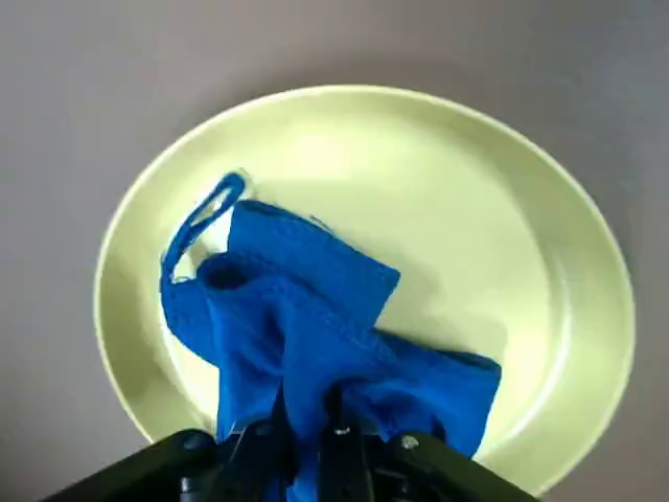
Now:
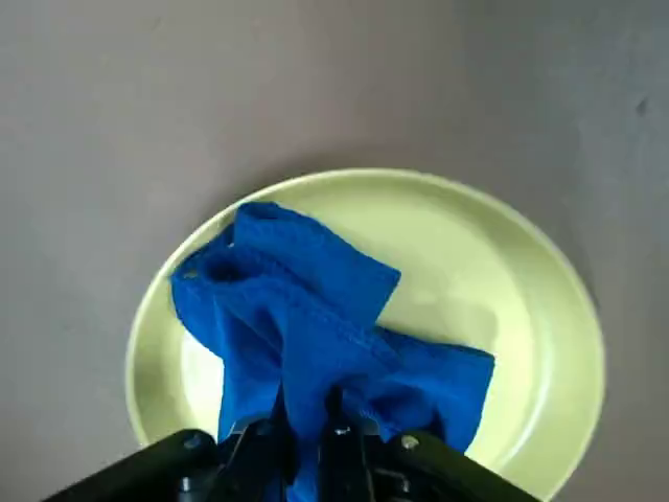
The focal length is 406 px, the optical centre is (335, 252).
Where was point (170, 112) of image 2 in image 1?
[171, 42]
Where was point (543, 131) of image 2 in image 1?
[623, 60]
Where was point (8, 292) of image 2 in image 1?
[16, 244]
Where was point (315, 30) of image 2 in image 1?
out of view
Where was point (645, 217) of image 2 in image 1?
out of view
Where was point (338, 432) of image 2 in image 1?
on the gripper
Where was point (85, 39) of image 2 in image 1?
out of view
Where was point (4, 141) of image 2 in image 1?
out of view
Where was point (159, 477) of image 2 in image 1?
on the gripper
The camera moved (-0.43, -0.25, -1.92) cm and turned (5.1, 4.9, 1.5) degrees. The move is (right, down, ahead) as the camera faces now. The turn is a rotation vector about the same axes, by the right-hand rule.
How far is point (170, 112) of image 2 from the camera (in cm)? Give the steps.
Match in image 1: (171, 42)
Lens distortion: small
With the camera's turn undone = (171, 42) rotated by (-5.1, -4.9, -1.5) degrees = (132, 84)
Parallax in x = 132 - 170 = -38 px
Pixels from centre = 132 - 335 = -203 px
Depth = (focal length × move right - pixels from centre × move ahead) / parallax = (406 × (-0.43) - (-203) × (-1.92)) / (-38) = (-174.58 - 389.76) / (-38) = -564.34 / (-38) = 14.9 cm
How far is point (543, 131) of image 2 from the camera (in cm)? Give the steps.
Match in image 1: (623, 60)
Lens distortion: small
With the camera's turn undone = (623, 60) rotated by (-5.1, -4.9, -1.5) degrees = (560, 105)
Parallax in y = 105 - 131 = -26 px
Pixels from centre = 105 - 252 = -147 px
Depth = (focal length × move down - pixels from centre × move ahead) / parallax = (406 × (-0.25) - (-147) × (-1.92)) / (-26) = (-101.5 - 282.24) / (-26) = -383.74 / (-26) = 14.8 cm
